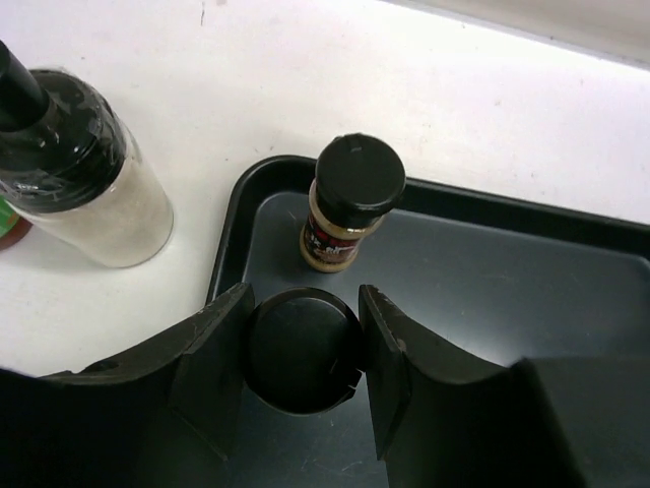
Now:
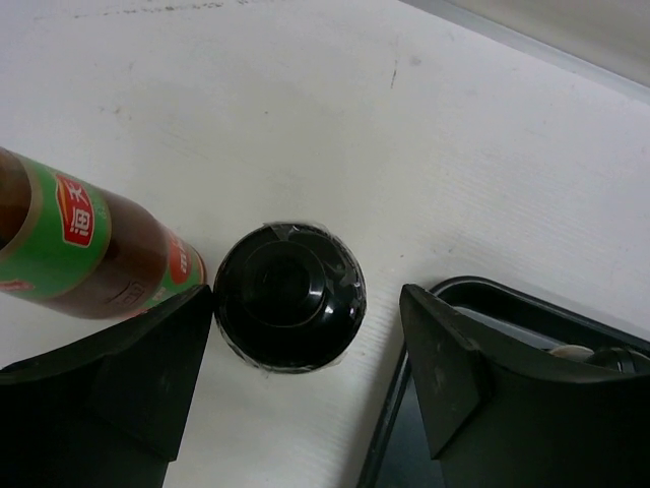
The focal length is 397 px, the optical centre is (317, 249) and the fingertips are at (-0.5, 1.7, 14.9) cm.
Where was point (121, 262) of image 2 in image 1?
out of view
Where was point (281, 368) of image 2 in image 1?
[16, 173]
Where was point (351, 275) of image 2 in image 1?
[92, 101]
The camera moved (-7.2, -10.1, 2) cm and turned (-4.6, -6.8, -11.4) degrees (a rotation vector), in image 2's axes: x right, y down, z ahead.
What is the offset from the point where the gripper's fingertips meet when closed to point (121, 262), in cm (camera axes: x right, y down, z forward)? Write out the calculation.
In image 1: out of view, so can't triangulate
Estimated depth ≈ 14.0 cm
Right of the camera = (x − centre x) × depth ÷ focal length = (121 − 317) × 14.0 ÷ 397 = -6.9 cm
Down from the camera = (y − centre y) × depth ÷ focal length = (262 − 249) × 14.0 ÷ 397 = 0.5 cm
Offset = (right, down, depth) − fingertips = (-6.9, 0.5, 14.0) − (-0.5, 1.7, 14.9) = (-6.4, -1.2, -0.9) cm
Would closing now pinch that exact spot? no
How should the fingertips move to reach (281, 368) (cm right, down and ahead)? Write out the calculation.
In image 1: (16, 173)
Lens distortion: small
Corrected for the turn = (16, 173) rotated by (4.6, 6.8, 11.4) degrees = (100, 96)
Disparity in y = 96 − 368 = -272 px
Pixels from centre = 96 − 249 = -153 px
Depth = (focal length × move down − pixels from centre × move ahead) ÷ disparity = (397 × (-10.1) − (-153) × 2) ÷ (-272) = (-4009.7 − (-306)) ÷ (-272) = -3703.7 ÷ (-272) = 13.6 cm
Right of the camera = (x − centre x) × depth ÷ focal length = (281 − 317) × 13.6 ÷ 397 = -1.2 cm
Down from the camera = (y − centre y) × depth ÷ focal length = (368 − 249) × 13.6 ÷ 397 = 4.1 cm
Offset = (right, down, depth) − fingertips = (-1.2, 4.1, 13.6) − (-0.5, 1.7, 14.9) = (-0.7, 2.4, -1.3) cm
Would closing now pinch that exact spot? maybe
